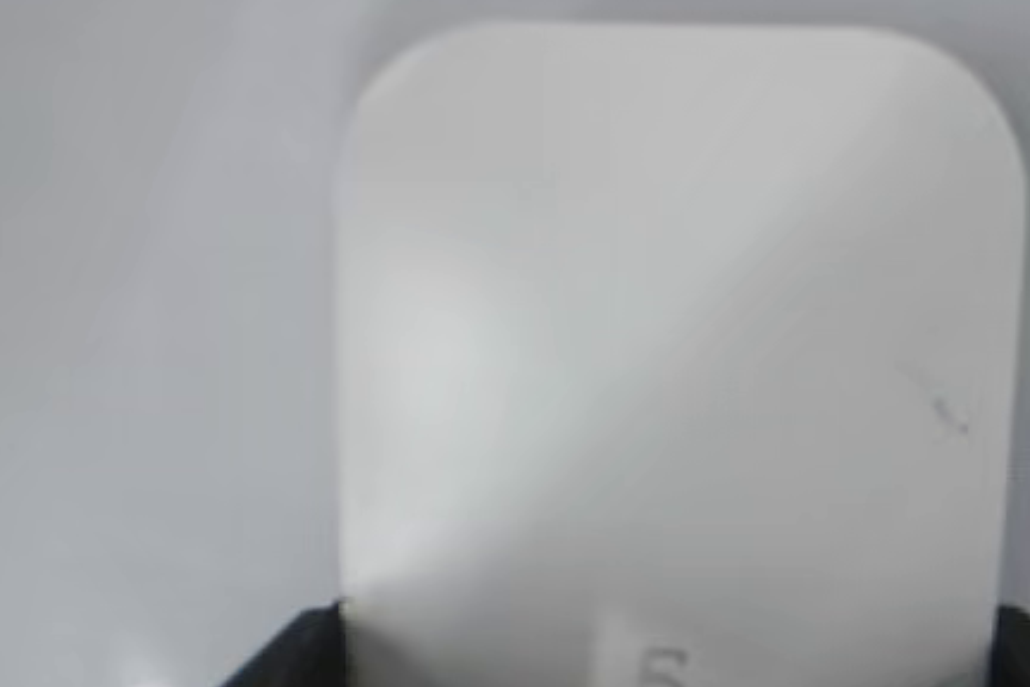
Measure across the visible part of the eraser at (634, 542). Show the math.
Real size ~ 5.9 cm
Edges: (342, 533), (1000, 555)
Size in the image = sqrt((1000 - 342)**2 + (555 - 533)**2) = 658 px
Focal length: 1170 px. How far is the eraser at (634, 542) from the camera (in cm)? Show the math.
Distance from the camera = focal length * real size / size in the image = 1170 * 5.9 / 658 = 10.5 cm
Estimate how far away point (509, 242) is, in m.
0.102
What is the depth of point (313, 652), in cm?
10.4
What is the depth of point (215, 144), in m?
0.126
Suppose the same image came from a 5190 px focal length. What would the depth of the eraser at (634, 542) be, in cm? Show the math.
Distance from the camera = focal length * real size / size in the image = 5190 * 5.9 / 658 = 46.5 cm
